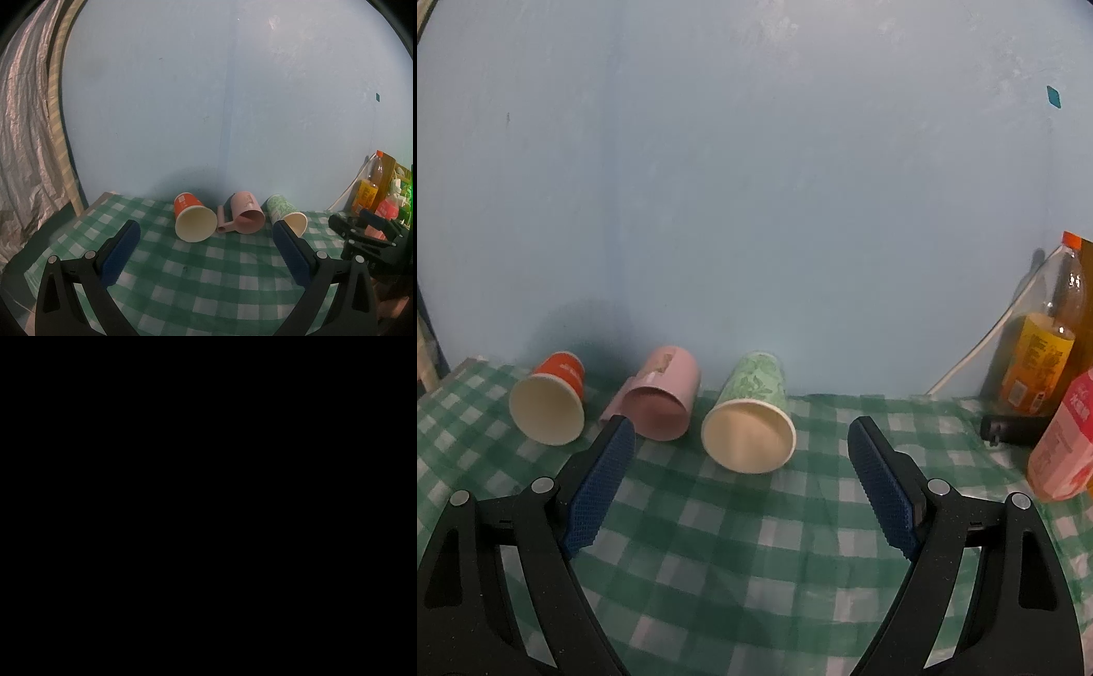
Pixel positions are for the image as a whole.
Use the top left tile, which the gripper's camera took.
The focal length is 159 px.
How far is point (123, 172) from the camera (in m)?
0.43
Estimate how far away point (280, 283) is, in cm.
22.3
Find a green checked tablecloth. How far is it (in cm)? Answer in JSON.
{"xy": [196, 279], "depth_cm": 23.6}
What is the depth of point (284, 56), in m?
0.28
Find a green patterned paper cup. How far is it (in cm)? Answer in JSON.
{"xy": [286, 214], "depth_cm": 31.0}
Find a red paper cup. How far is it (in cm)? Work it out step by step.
Location: (192, 217)
Edges: (175, 218), (216, 216)
Span in pixels = sqrt((216 - 175)^2 + (218 - 216)^2) = 41 px
True span: about 8.3 cm
Distance from the camera = focal length * true span / span in pixels = 159 * 8.3 / 41 = 32.2 cm
